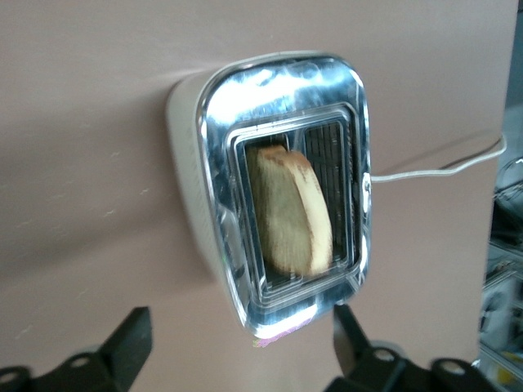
Are my fingertips within 90 mm of the toaster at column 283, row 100?
No
